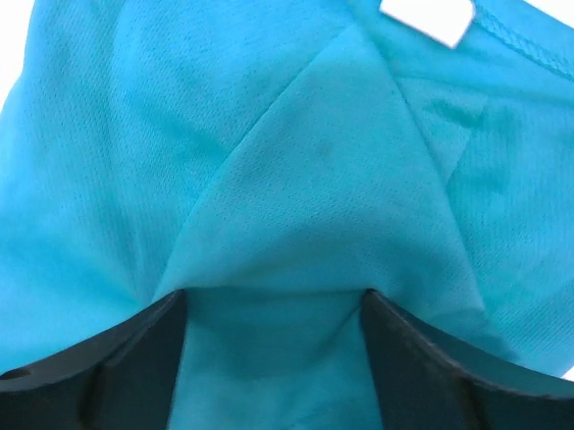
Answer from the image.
Which image direction, left or right, takes a centred tool away from the white label near <445, 20>? Return JSON.
Answer:
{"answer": "left"}
From the wrist camera's view, which side of the white label near <445, 20> faces away from the gripper: right or left? Return JSON.
Answer:
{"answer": "right"}
